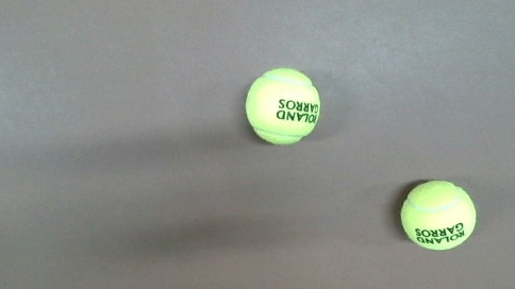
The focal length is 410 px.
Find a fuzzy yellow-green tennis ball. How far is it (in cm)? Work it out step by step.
Position in the image: (283, 102)
Edge pixels: (283, 68), (283, 143)
Size in pixels = 143 - 68 = 75 px
True size ≈ 6.5 cm
Distance = focal length · true size / size in pixels = 410 · 6.5 / 75 = 35.5 cm
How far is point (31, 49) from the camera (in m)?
0.40
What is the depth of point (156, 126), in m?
0.41
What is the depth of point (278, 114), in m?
0.35
